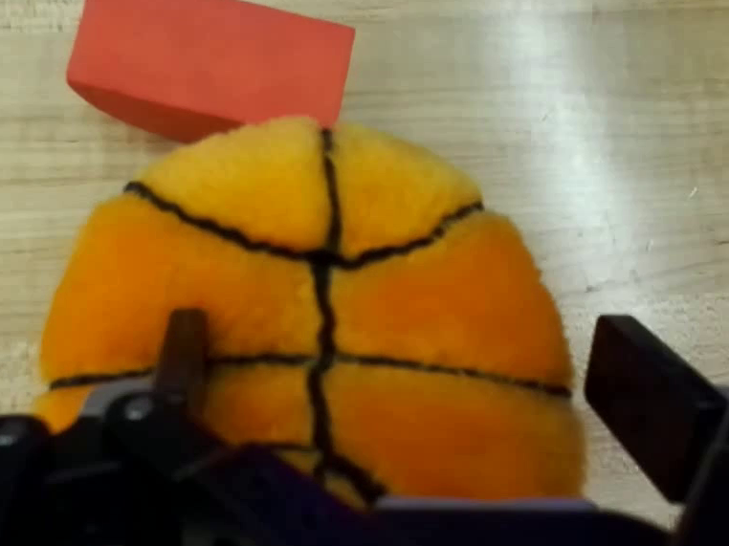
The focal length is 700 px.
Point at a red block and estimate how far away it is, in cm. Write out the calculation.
Pixel: (213, 53)
Endpoints: (76, 39), (341, 102)
Apparent size = sqrt((341 - 76)**2 + (102 - 39)**2) = 272 px
Actual size ~ 8.0 cm
Depth = focal length * actual size / apparent size = 700 * 8.0 / 272 = 20.6 cm
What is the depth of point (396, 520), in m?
0.090
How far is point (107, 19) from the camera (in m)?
0.206
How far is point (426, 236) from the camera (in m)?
0.150
